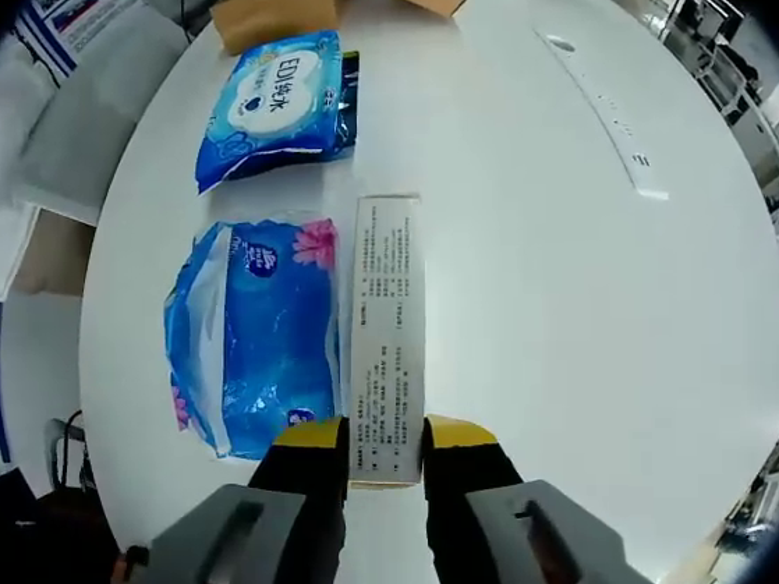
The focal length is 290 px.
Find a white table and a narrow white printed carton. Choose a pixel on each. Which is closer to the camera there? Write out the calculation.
White table: at (537, 280), depth: about 16.9 cm
Narrow white printed carton: at (386, 324), depth: about 10.3 cm
Compare the depths: 10.3 < 16.9
Answer: narrow white printed carton
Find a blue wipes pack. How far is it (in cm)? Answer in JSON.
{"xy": [276, 106], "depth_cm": 17.6}
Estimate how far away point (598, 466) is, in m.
0.135
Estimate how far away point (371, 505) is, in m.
0.143
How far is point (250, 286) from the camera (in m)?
0.120
